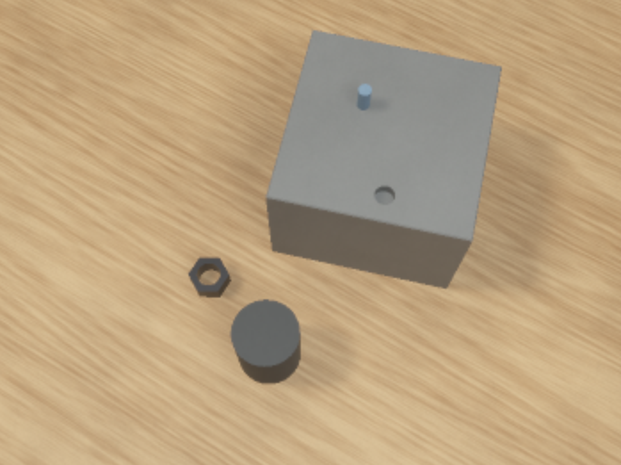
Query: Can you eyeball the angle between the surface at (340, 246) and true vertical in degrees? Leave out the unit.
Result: 0
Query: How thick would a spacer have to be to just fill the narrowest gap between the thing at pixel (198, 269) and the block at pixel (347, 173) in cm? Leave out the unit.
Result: 2
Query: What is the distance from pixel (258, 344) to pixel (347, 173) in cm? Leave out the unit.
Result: 6
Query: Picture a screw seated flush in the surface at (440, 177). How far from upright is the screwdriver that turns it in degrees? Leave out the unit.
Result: 0
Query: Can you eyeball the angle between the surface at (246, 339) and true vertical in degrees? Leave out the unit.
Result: 90
